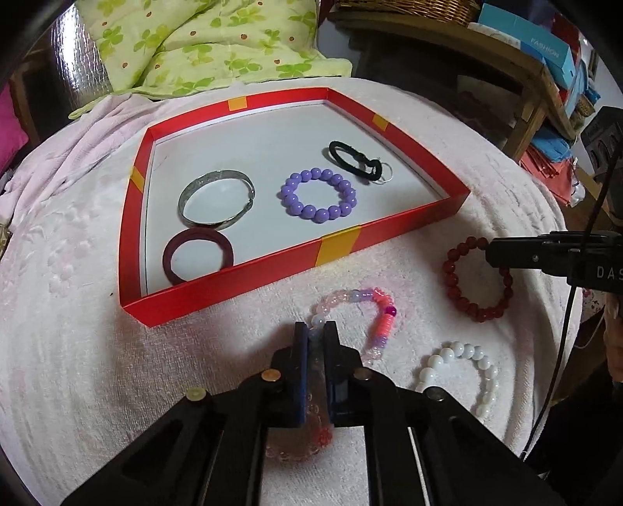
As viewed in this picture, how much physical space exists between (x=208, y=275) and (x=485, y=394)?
0.596 ft

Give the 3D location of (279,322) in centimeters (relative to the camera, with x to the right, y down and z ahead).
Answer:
(-1.8, 3.1, 13.1)

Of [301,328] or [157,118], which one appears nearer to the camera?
[301,328]

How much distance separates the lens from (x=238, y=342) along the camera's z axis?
123 millimetres

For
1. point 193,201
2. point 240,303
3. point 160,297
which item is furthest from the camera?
point 193,201

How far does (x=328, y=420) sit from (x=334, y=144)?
0.23 metres

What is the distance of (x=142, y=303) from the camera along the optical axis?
0.324 ft

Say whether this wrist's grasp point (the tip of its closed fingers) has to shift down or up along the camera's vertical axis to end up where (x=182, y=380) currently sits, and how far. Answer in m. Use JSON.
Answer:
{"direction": "down", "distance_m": 0.028}

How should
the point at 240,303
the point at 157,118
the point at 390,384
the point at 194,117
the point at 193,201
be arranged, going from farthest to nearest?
the point at 157,118
the point at 194,117
the point at 193,201
the point at 240,303
the point at 390,384

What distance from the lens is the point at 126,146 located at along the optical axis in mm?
276

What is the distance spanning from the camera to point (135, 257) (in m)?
0.13

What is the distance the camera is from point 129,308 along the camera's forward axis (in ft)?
0.31

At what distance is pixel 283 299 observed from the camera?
13.8 centimetres

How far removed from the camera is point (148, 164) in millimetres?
202

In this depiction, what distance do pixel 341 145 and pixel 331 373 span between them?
209 mm

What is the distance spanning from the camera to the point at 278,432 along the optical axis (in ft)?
0.33

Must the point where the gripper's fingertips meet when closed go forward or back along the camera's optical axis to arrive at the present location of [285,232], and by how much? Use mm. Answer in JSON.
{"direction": "forward", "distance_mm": 29}

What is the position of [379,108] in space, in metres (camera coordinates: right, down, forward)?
(0.119, -0.280, 0.341)

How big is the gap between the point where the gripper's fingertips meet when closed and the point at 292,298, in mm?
22

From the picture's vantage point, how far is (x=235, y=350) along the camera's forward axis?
12.1 cm

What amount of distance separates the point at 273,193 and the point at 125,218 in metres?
0.12

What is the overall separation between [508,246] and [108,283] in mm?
293

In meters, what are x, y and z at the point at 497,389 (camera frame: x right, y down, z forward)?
(0.125, 0.082, 0.109)

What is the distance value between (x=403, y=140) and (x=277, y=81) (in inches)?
16.50

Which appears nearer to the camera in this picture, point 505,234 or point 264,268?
point 264,268

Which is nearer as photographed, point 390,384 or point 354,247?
point 390,384

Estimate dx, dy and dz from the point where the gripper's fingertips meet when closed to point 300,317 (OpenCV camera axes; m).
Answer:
(-0.006, -0.006, 0.003)
